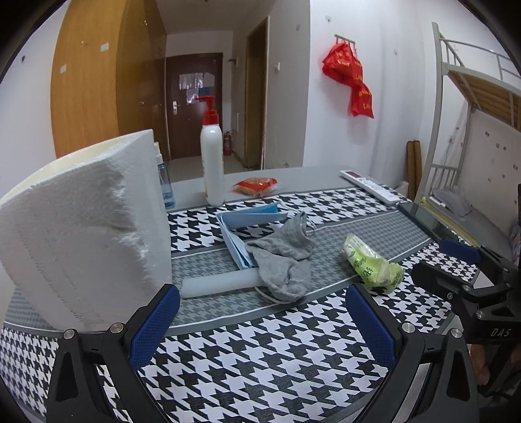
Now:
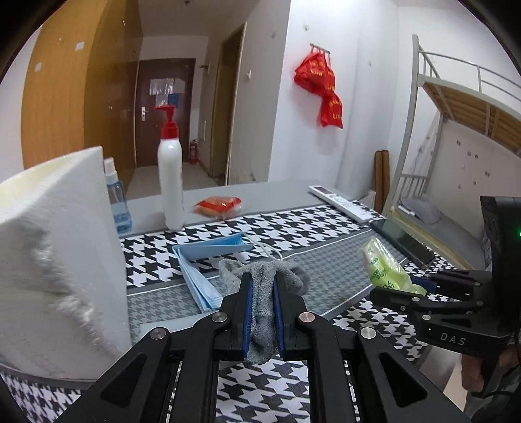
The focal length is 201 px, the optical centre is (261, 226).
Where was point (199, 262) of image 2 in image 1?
[239, 231]
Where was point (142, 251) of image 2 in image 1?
[186, 223]
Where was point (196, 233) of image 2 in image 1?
[236, 208]
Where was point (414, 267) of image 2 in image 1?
[438, 247]
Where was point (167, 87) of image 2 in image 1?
[196, 81]
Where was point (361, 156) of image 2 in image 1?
[393, 146]
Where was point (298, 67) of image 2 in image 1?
[325, 58]
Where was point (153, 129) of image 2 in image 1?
[186, 122]
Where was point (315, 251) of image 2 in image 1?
[345, 225]
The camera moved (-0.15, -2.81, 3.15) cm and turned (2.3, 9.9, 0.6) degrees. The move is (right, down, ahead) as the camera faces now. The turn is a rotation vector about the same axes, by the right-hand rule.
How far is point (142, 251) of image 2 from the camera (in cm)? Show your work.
In image 1: (186, 223)
Lens distortion: too large to triangulate
Depth ≈ 25.7 cm
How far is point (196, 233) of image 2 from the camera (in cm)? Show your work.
In image 1: (236, 208)
Lens distortion: small
Corrected for the turn = (236, 208) rotated by (-2.3, -9.9, -0.6) degrees = (200, 216)
Disparity in y = 216 - 233 = -17 px
Pixels from centre = 216 - 226 = -10 px
Depth = (focal length · move down - pixels from centre · move ahead) / disparity = (201 · (-2.81) - (-10) · 3.15) / (-17) = (-564.81 - (-31.5)) / (-17) = -533.31 / (-17) = 31.4 cm
